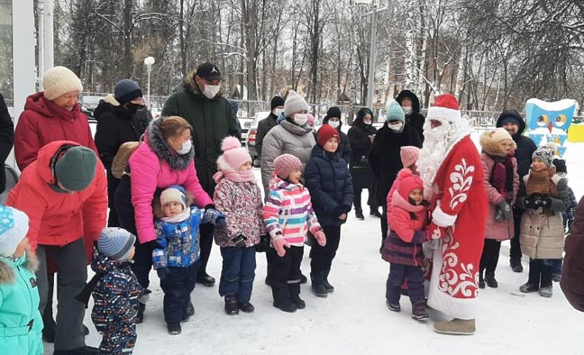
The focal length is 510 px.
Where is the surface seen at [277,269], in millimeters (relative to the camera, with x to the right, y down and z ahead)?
(-137, 849, 4677)

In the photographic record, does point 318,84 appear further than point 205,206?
Yes

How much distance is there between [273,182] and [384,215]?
85.3 inches

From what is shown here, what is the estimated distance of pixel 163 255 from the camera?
3947 mm

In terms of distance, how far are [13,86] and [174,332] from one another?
137 inches

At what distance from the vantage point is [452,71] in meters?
44.2

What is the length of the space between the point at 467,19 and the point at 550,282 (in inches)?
392

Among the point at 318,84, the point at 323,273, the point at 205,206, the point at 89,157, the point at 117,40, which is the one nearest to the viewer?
the point at 89,157

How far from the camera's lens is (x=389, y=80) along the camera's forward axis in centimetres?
3928

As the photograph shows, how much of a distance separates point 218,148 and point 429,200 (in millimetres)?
2045

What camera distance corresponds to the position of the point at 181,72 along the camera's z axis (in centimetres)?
3557

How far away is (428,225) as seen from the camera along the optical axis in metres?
4.61

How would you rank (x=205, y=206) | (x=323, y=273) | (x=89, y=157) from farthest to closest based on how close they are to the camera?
1. (x=323, y=273)
2. (x=205, y=206)
3. (x=89, y=157)

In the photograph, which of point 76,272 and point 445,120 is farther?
point 445,120

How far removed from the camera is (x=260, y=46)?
34750 mm

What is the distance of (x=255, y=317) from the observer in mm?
4490

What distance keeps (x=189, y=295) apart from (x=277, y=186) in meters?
1.23

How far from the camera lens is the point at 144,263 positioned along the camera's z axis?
4134 mm

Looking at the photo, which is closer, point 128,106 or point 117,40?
point 128,106

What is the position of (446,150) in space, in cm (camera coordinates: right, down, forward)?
(131, -23, 438)

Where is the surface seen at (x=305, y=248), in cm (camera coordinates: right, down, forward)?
(19, 97, 697)

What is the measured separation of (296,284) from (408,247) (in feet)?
3.56

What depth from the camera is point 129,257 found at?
3.23 meters
